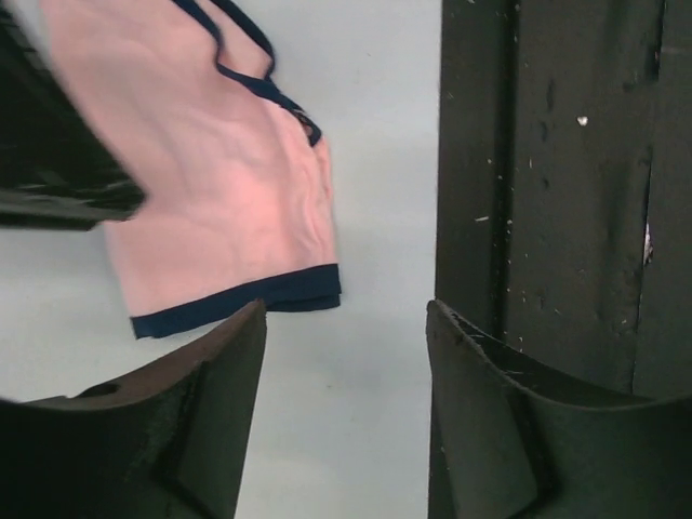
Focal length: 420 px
Depth comparison between the point at (566, 165) and the point at (116, 124): which is farther?
The point at (116, 124)
I need the depth offset of the point at (234, 273) relative to the point at (568, 308), please. Answer in cm.
About 4.4 cm
depth of the point at (218, 197)
Answer in cm.
About 24.8 cm
